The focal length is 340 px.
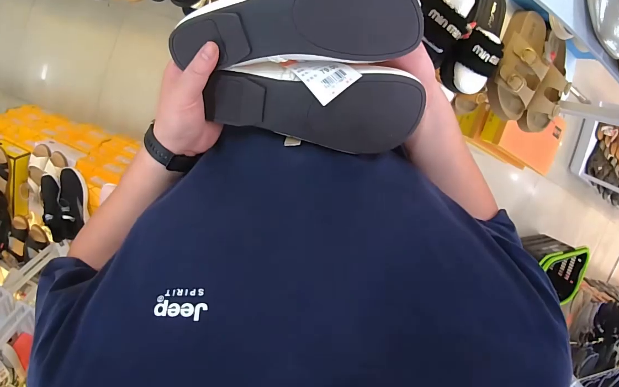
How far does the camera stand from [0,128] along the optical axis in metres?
1.100

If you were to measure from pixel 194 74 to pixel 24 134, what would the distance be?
4.907 feet

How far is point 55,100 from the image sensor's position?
1489 mm

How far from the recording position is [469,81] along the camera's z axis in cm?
57.7

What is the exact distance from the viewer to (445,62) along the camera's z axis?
1.897 ft

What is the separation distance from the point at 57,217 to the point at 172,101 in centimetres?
97.6

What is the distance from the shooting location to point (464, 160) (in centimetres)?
37.8

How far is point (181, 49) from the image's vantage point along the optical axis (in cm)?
26.2

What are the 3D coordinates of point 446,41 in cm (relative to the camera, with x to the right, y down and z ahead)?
(25.1, -26.2, 52.7)

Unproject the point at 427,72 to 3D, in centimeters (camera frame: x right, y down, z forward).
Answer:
(12.1, -11.9, 31.3)

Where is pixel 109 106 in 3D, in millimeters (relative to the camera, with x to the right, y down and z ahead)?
(-1063, -452, 1545)

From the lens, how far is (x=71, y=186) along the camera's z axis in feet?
3.084

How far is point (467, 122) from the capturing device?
45.81 inches

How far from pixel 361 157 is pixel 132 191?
245mm

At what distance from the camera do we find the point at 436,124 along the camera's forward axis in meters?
0.348
